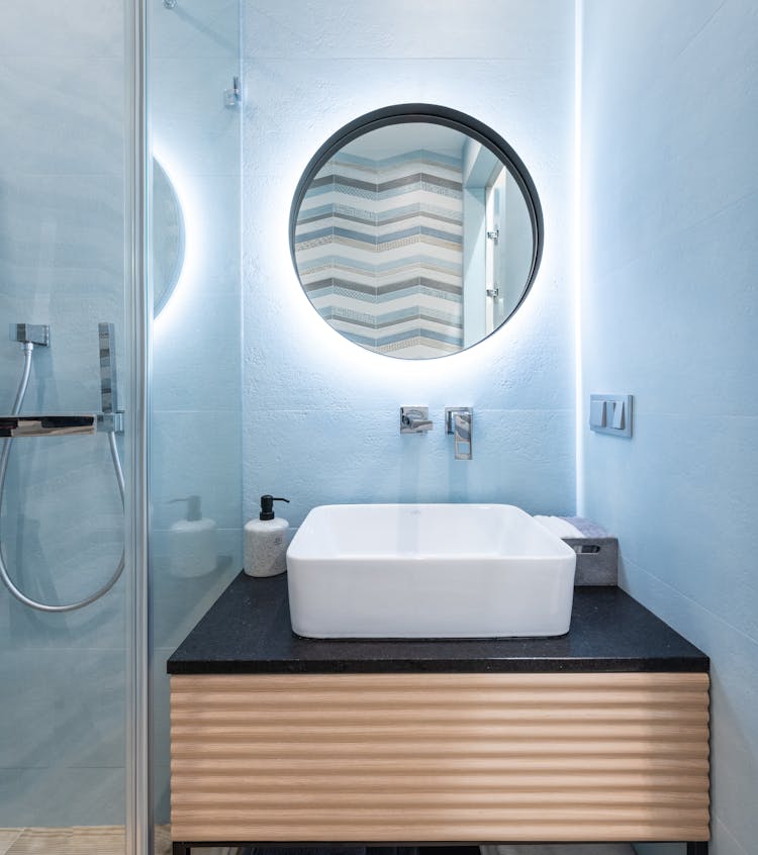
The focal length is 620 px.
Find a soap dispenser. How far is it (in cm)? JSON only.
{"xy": [266, 541], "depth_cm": 127.7}
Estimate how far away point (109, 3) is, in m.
0.929
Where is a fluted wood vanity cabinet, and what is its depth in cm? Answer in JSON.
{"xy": [436, 746], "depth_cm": 93.2}
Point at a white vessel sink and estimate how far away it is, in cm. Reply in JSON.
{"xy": [429, 573], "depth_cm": 95.1}
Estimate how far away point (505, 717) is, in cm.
93.0
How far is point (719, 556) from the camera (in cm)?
91.0
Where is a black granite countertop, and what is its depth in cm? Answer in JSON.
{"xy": [276, 646], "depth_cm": 97.1}
